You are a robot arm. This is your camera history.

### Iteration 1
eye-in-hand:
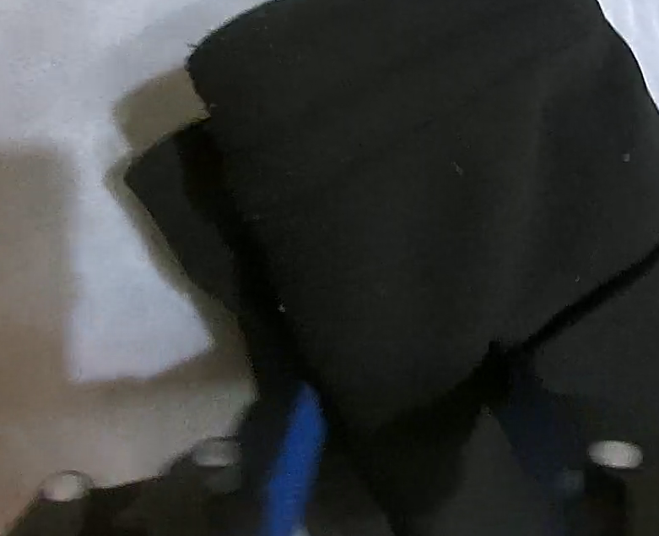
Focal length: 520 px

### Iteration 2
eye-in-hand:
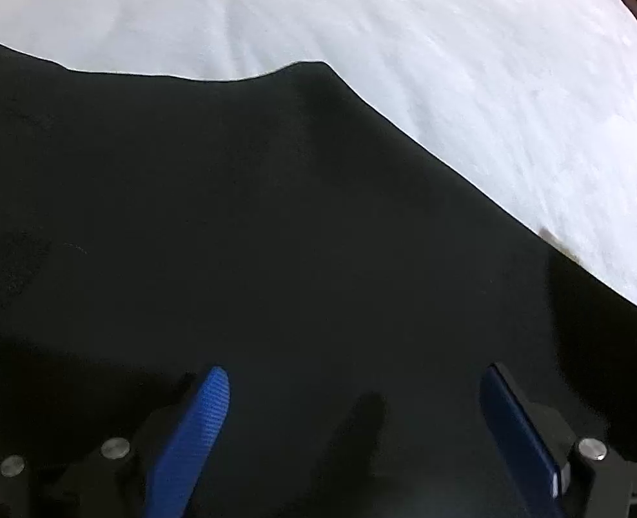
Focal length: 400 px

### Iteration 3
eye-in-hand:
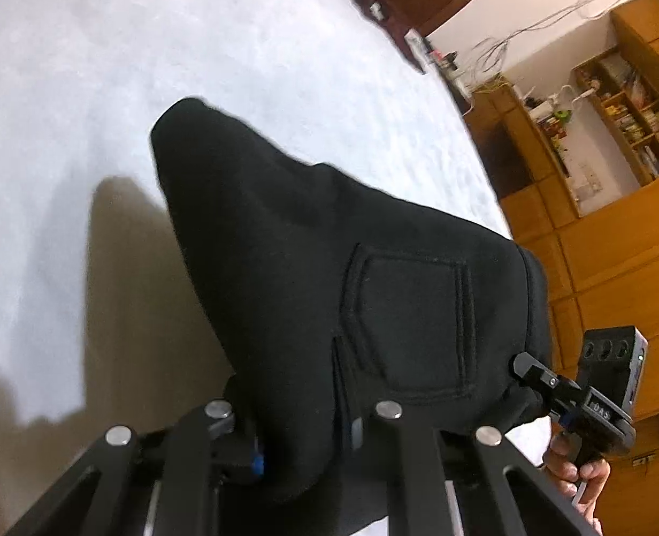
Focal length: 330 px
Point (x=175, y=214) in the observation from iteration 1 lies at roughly 13 cm from the camera.
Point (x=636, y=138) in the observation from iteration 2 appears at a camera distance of 36 cm.
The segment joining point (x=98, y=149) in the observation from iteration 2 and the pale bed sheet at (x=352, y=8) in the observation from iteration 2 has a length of 23 cm.
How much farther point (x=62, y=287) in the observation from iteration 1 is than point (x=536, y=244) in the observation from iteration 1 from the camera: 2 cm.
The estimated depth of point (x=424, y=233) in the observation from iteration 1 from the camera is 11 cm.
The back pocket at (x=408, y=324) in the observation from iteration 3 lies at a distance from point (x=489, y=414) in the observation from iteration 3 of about 10 cm.
